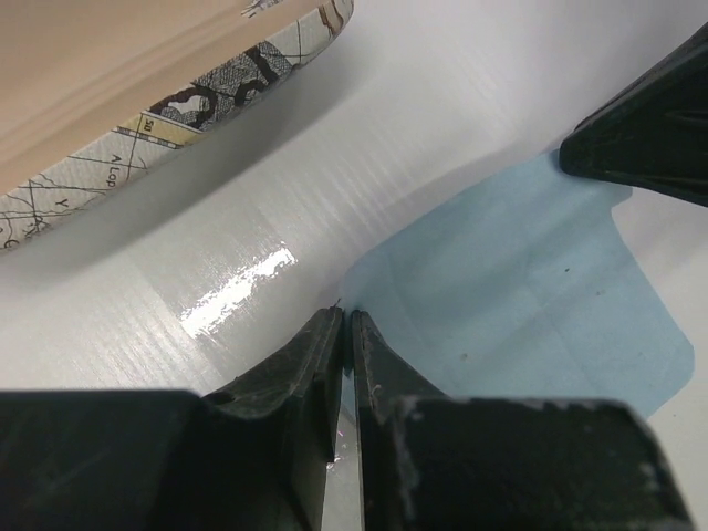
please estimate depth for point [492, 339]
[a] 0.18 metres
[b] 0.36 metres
a
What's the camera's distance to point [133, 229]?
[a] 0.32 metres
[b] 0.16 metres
b
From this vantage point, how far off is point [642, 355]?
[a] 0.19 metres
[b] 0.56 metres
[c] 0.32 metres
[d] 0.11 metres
a
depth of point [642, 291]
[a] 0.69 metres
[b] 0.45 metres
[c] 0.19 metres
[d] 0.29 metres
c
